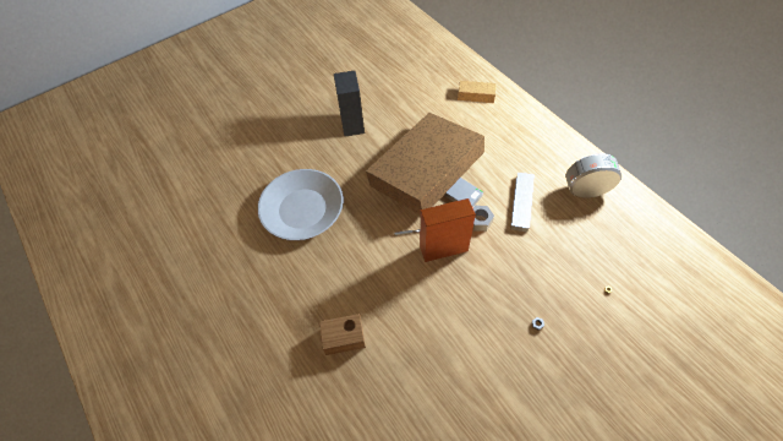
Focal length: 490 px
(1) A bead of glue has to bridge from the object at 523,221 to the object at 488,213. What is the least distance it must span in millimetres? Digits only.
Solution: 31
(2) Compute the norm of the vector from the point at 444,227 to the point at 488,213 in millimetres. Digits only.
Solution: 135
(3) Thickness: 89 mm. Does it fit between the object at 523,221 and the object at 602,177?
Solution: nope
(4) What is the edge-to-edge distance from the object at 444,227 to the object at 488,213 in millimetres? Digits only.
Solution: 22
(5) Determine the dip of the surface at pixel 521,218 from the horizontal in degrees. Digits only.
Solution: 0
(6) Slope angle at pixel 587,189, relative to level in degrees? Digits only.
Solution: 90
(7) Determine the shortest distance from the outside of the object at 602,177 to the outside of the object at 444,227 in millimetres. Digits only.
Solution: 196
